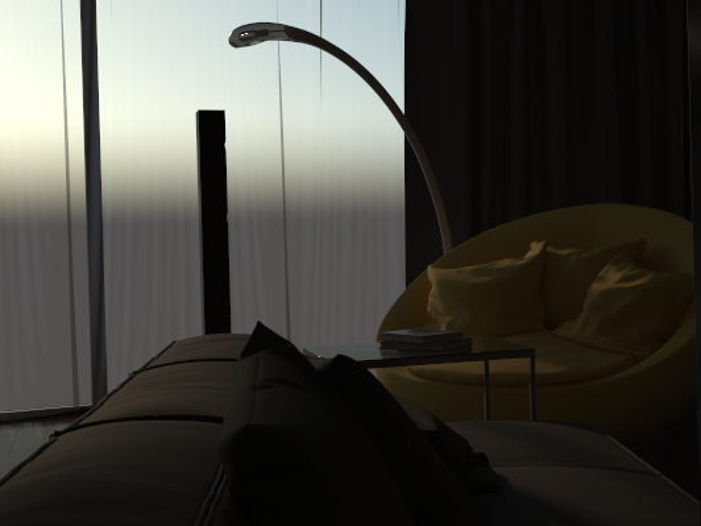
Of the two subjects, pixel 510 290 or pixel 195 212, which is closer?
pixel 510 290

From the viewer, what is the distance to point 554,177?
6578 mm

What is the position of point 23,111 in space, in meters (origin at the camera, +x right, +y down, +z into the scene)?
(-1.59, -0.75, 6.07)

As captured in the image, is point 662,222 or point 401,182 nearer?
point 662,222

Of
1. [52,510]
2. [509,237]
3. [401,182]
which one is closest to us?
[52,510]

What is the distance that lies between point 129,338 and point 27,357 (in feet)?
1.62

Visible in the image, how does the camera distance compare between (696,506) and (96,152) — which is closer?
(696,506)

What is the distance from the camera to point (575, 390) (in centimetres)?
417

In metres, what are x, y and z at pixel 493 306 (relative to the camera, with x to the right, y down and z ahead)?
(0.59, 0.18, 4.80)

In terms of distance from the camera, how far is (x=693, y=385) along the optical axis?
13.9 feet

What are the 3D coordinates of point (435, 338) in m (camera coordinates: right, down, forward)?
(0.25, 0.22, 3.43)

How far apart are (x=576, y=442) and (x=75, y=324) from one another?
13.2 feet

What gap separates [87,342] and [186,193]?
0.91m

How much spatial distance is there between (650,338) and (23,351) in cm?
329

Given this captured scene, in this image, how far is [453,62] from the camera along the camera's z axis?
20.9 feet

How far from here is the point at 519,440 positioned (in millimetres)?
2608

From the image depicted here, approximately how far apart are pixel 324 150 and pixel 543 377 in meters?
2.72

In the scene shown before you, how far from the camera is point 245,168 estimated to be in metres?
6.40

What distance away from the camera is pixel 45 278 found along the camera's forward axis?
6.19m

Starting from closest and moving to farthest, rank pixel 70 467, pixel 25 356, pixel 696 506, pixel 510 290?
pixel 70 467 → pixel 696 506 → pixel 510 290 → pixel 25 356

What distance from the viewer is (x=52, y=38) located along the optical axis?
6.14 m

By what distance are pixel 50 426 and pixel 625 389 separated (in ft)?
9.96

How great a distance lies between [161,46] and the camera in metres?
6.33
